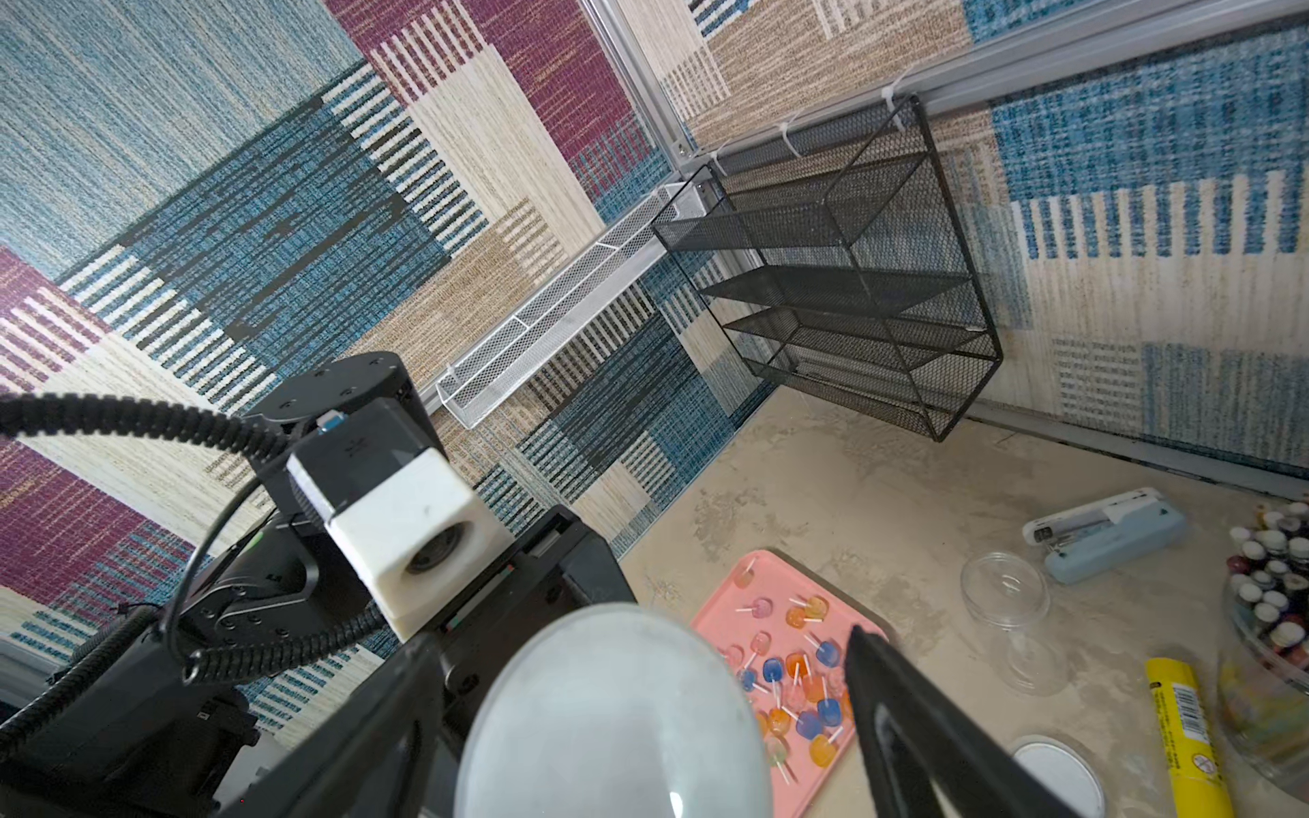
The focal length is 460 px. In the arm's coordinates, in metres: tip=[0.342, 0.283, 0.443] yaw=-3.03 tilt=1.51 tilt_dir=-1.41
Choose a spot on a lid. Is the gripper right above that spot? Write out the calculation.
Lid: pixel (608, 716)
Spot straight below the gripper: (649, 666)
Error right in the picture ≈ -0.004 m
Error up in the picture ≈ -0.012 m
Picture right, in the arm's axes = (cos(yaw), sin(yaw)) = (cos(-3.03), sin(-3.03)) = (-0.994, -0.111)
Picture up, in the arm's axes = (-sin(yaw), cos(yaw)) = (0.111, -0.994)
Move = error right * picture right + error up * picture up = -0.004 * (-0.994, -0.111) + (-0.012) * (0.111, -0.994) = (0.003, 0.012) m
New position = tip + move = (0.342, 0.283) + (0.003, 0.012) = (0.345, 0.295) m
Length of the move = sqrt(0.003^2 + 0.012^2) = 0.012 m
Lined up (within 0.02 m)? 0.012 < 0.02, so yes
